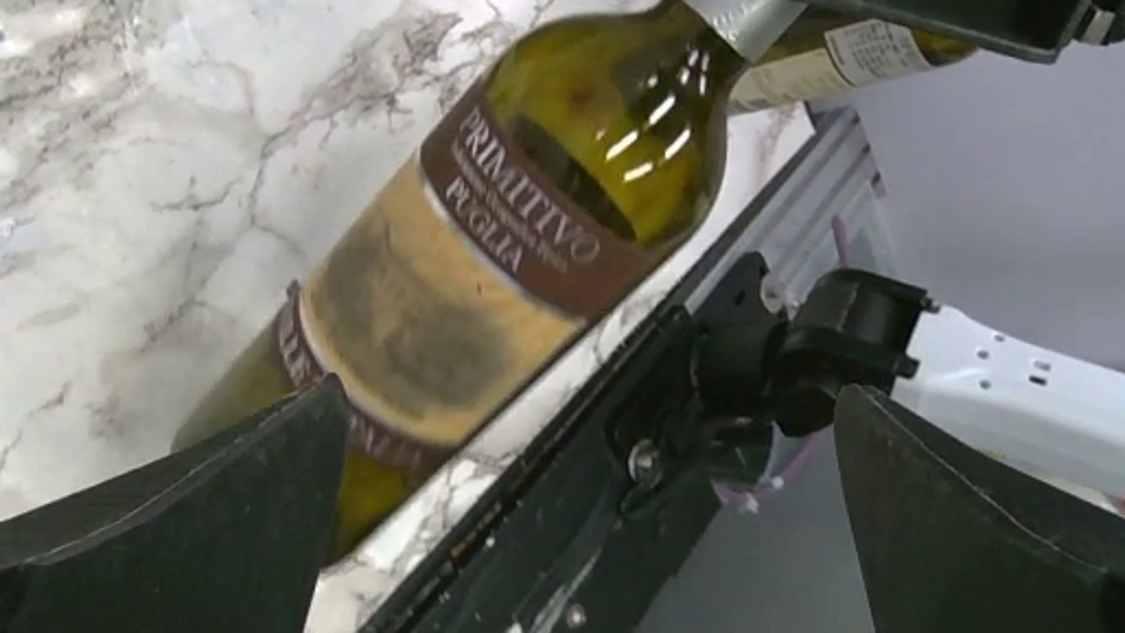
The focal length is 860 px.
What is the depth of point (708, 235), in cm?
59.4
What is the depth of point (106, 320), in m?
0.314
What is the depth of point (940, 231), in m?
0.781
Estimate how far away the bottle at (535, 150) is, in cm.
22.9
